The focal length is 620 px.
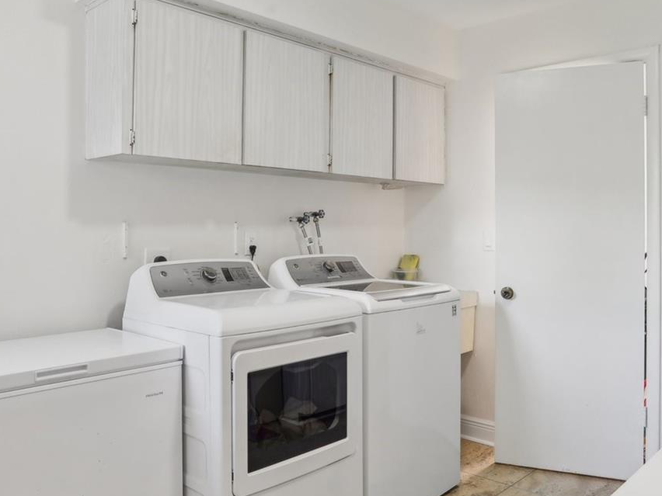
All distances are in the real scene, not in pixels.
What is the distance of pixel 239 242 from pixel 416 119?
1.35 m

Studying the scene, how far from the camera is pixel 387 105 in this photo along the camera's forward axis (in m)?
3.50

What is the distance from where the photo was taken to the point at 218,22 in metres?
2.63

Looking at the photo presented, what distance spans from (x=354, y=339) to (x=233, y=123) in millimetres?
1063

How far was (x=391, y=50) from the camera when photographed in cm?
340

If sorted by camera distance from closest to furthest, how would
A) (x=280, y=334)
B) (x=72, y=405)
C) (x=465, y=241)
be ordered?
(x=72, y=405) → (x=280, y=334) → (x=465, y=241)

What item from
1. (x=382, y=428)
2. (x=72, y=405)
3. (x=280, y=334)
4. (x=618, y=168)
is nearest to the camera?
(x=72, y=405)

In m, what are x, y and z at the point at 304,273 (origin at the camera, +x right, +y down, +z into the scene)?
(-0.13, 0.13, 3.13)

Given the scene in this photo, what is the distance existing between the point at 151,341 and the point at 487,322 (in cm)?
223

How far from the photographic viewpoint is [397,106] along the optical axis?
3567mm

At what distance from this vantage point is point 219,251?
3.05 m

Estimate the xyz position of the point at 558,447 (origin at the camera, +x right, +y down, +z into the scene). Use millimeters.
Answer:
(1218, 1070, 3353)

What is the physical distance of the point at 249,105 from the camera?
9.08 ft

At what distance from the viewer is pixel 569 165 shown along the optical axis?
3.30 metres

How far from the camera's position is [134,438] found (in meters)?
2.06

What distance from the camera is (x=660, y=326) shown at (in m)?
3.11

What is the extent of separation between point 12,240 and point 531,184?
2.56m

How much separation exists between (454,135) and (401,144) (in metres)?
0.51

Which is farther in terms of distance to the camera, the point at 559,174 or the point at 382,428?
the point at 559,174

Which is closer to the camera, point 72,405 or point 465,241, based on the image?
point 72,405

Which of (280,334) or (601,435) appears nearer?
(280,334)

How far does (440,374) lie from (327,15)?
183 cm

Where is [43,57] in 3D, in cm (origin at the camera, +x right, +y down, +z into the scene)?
(-114, -76, 247)
